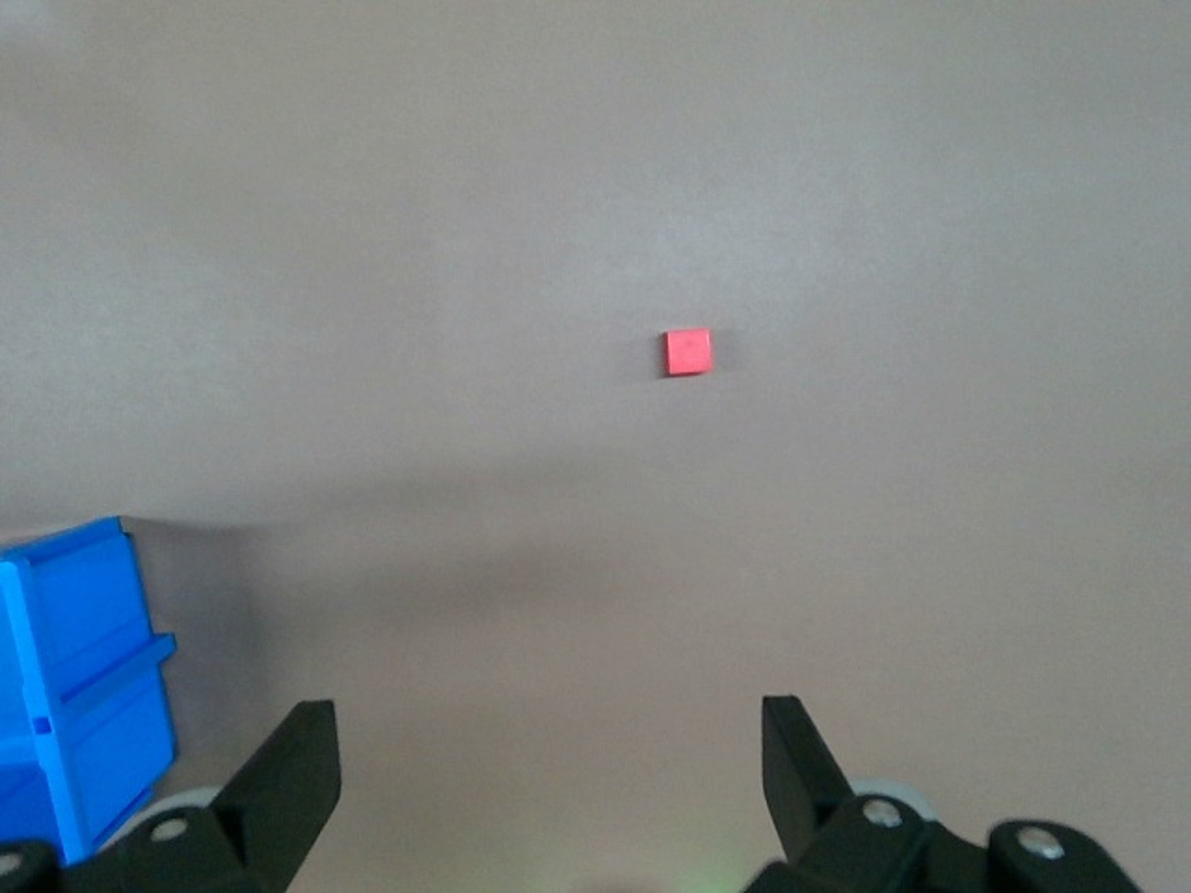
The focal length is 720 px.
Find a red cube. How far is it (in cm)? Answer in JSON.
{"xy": [687, 350], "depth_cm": 59.4}
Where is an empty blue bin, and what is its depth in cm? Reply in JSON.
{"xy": [86, 652], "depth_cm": 57.6}
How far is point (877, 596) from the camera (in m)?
0.653
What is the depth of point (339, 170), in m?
0.606
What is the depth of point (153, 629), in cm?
66.7
